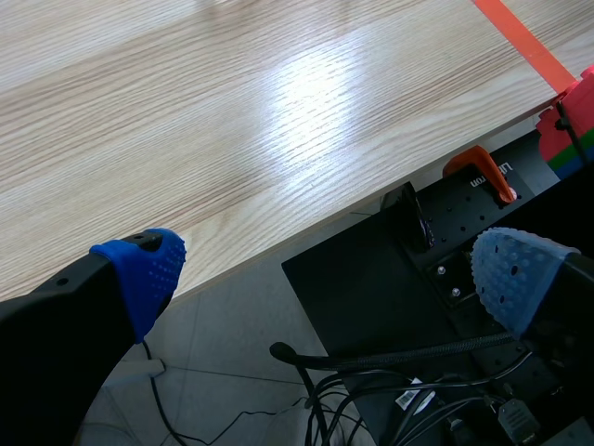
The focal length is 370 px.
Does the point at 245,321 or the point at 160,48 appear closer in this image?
the point at 160,48

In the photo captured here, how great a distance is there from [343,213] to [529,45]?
197 millimetres

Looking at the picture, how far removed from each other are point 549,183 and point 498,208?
0.075m

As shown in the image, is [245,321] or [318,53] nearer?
[318,53]

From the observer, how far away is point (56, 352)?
69mm

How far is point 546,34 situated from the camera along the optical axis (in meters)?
0.278

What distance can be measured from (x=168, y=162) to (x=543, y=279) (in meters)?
0.231

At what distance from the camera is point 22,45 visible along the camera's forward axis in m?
0.285

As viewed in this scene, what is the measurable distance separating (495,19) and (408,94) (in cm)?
10.2

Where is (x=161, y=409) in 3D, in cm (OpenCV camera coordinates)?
(-32.6, 42.0, 84.8)

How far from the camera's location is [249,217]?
0.239 meters

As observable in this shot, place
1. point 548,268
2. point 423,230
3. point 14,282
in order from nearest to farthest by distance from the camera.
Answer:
point 548,268 < point 14,282 < point 423,230

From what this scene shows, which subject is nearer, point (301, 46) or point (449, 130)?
point (449, 130)

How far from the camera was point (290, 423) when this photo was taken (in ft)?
2.741

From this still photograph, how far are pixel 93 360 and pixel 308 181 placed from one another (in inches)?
7.27

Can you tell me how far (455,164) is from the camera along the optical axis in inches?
19.62

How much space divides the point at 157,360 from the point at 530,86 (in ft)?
2.882

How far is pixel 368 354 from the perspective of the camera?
41.1 centimetres

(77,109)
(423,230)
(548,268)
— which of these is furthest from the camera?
(423,230)

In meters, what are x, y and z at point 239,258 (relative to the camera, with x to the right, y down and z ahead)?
(-0.038, 0.018, 0.230)

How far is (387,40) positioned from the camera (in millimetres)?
280

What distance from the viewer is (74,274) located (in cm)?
7.8

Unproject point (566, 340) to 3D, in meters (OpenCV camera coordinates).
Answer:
(0.058, 0.024, 0.079)
